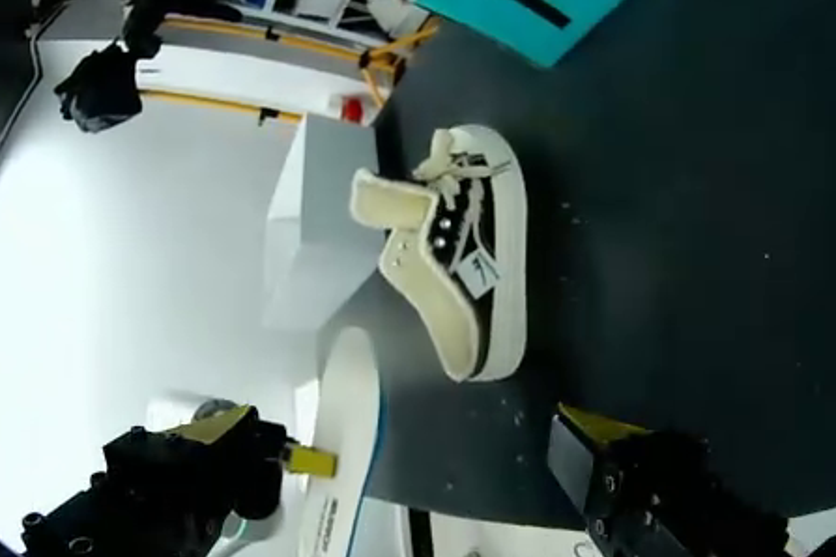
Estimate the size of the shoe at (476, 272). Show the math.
True span ≈ 19.8 cm
Endpoints: (422, 163), (520, 359)
Span in pixels = sqrt((520 - 422)^2 + (359 - 163)^2) = 219 px
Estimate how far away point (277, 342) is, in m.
1.72
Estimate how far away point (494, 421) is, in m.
0.36
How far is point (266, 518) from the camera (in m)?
0.35
